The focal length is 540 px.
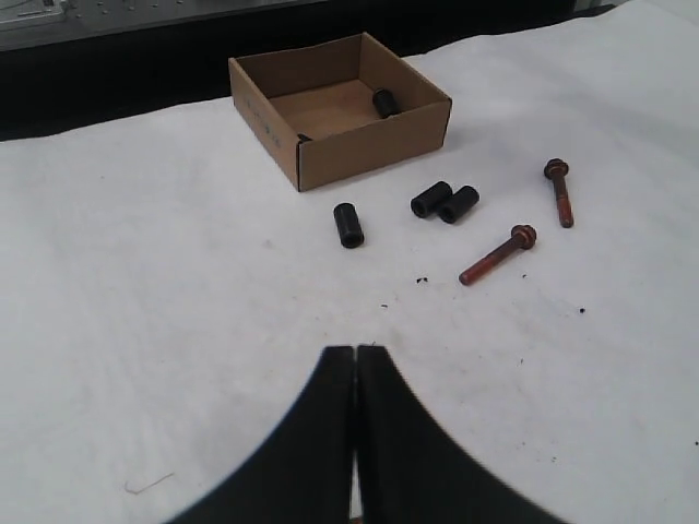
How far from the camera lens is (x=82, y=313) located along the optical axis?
343 mm

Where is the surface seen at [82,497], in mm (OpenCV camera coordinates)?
(-130, 126, 265)

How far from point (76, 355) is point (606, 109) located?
1.719ft

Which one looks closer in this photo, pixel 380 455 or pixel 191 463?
pixel 380 455

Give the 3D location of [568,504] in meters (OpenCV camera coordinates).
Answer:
(0.110, 0.134, 0.273)

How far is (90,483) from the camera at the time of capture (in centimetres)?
27.0

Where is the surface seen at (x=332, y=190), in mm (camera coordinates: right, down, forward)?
(-14, -40, 442)

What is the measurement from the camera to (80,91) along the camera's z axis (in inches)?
20.09

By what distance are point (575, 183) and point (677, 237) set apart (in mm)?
88

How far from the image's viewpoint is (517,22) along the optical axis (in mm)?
751

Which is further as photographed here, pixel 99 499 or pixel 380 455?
pixel 99 499

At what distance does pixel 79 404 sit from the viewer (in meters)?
0.300

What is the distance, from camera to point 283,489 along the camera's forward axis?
0.066 metres

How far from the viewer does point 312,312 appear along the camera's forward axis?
0.352 metres

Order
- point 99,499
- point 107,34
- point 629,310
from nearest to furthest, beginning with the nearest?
point 99,499, point 629,310, point 107,34

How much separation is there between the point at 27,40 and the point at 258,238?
0.285 metres

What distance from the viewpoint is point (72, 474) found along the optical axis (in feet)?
0.896

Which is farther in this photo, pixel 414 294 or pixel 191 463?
pixel 414 294

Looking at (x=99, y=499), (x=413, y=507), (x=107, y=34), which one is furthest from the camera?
(x=107, y=34)

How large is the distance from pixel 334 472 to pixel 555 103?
56.2 centimetres

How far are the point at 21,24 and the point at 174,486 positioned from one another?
43.7 cm

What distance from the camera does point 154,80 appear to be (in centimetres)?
54.0

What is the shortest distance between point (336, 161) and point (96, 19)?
0.281 m
